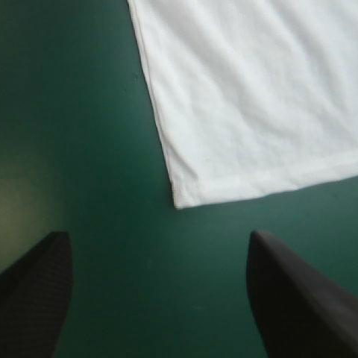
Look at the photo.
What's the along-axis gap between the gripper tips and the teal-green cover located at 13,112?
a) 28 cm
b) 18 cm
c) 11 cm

b

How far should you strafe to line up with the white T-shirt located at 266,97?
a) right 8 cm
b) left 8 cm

a

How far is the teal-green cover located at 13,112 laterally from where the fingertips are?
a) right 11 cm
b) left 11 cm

b

